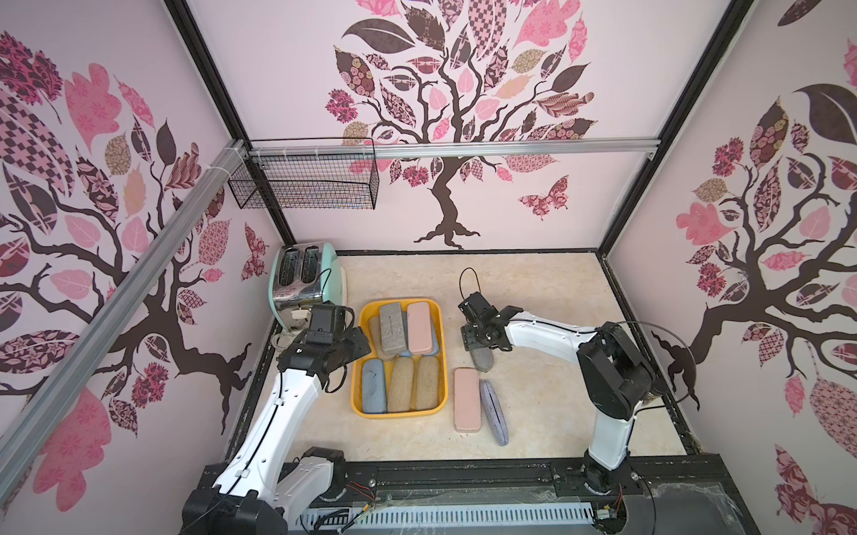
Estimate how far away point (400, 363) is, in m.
0.909
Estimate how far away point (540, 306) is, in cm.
107.8
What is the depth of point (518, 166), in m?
1.034
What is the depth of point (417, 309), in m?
0.985
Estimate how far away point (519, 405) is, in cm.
87.4
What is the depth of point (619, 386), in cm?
49.1
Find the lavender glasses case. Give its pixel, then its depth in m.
(492, 405), 0.812 m
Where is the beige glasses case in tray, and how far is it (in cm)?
(426, 384), 86.8 cm
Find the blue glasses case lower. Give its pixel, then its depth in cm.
(405, 353), 92.0 cm
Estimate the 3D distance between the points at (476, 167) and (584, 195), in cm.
40.7
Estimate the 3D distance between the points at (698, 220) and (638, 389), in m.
0.587
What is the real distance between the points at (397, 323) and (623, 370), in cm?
60.0
